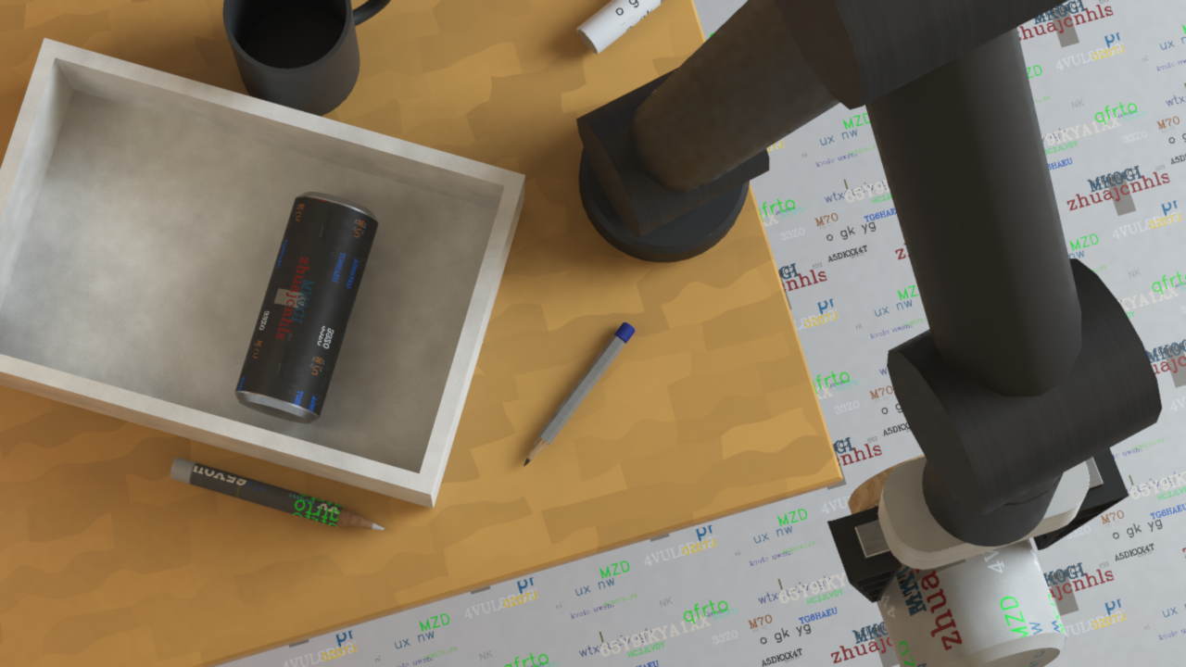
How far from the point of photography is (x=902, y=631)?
1375 millimetres

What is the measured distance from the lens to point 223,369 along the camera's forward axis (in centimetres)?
162.4

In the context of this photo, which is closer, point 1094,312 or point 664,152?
point 1094,312

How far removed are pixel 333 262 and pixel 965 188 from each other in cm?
65.8

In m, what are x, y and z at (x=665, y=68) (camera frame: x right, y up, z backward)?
(0.046, 0.168, -1.672)

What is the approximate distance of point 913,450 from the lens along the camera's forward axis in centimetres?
255.6

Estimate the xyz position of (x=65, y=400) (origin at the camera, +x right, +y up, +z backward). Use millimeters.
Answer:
(-321, -41, -1604)

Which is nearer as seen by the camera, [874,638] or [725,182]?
[725,182]

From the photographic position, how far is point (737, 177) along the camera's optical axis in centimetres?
154.9

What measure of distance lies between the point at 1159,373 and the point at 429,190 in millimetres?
1147

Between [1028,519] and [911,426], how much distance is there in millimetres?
95

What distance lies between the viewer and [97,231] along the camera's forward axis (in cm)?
163.5

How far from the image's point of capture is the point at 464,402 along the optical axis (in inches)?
64.14

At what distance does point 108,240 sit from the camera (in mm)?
1635

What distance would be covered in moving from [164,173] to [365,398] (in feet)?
0.62

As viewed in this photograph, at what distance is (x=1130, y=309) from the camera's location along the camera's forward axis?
2.59m

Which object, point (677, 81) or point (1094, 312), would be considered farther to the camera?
point (677, 81)
